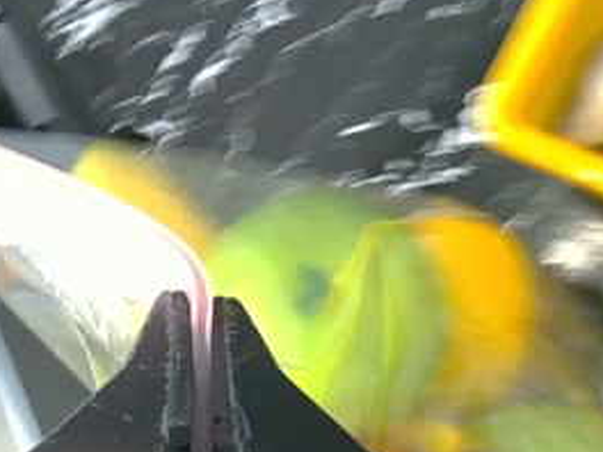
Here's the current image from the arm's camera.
Q: Is the point at (389,380) farther from the camera than the point at (396,106)? (Y/N)
A: N
Q: which is deeper the point at (371,311) or the point at (23,382)
A: the point at (23,382)
Q: Can you tell how far the point at (485,71) is from the camera?
A: 447 mm
Q: Estimate how far from the lens the point at (451,94) is.
A: 455 mm
